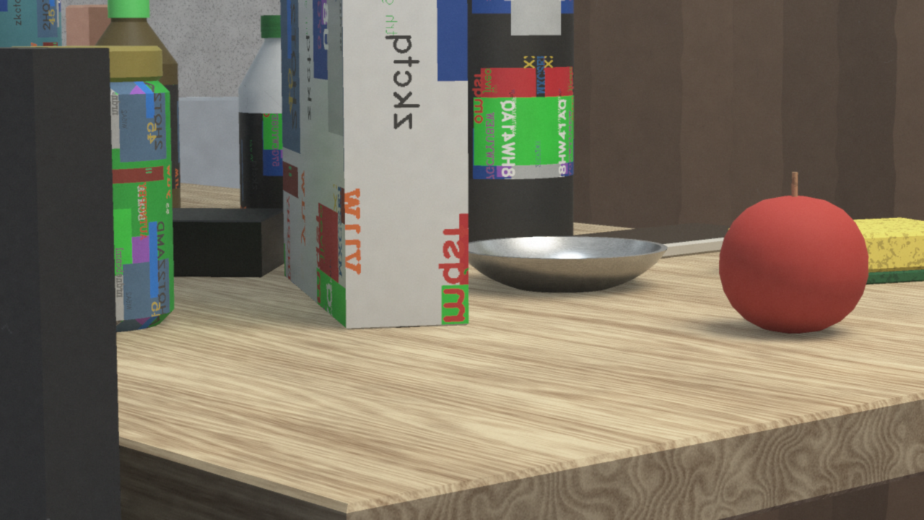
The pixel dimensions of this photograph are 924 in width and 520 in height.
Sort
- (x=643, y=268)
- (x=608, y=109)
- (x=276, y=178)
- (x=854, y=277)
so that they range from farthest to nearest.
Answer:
(x=608, y=109)
(x=276, y=178)
(x=643, y=268)
(x=854, y=277)

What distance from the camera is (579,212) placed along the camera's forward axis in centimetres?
294.9

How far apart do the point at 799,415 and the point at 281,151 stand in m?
0.532

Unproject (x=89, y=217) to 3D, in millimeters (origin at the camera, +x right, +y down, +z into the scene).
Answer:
(-88, -10, 472)

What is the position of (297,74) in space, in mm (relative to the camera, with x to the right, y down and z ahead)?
(-81, -91, 980)

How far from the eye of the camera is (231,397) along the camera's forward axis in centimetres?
70.3

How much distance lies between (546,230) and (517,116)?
0.233 feet

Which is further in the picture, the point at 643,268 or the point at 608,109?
the point at 608,109

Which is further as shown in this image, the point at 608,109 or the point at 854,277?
the point at 608,109

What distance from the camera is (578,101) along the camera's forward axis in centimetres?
293.2

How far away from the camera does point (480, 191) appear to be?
3.903 feet

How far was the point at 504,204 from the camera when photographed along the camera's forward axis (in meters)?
1.188

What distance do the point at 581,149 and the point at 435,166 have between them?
2087 mm

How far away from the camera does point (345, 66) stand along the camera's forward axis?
847mm

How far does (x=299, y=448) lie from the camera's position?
0.617m

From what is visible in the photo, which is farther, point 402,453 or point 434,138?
point 434,138

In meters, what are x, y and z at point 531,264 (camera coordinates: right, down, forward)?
(0.033, 0.002, 0.952)

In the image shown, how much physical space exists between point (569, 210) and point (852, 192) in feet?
4.623

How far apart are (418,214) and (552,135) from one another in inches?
13.63

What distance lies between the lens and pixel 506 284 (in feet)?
3.225

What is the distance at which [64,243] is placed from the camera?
46.8 centimetres

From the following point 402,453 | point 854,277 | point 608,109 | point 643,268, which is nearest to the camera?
point 402,453

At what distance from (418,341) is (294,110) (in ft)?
0.684
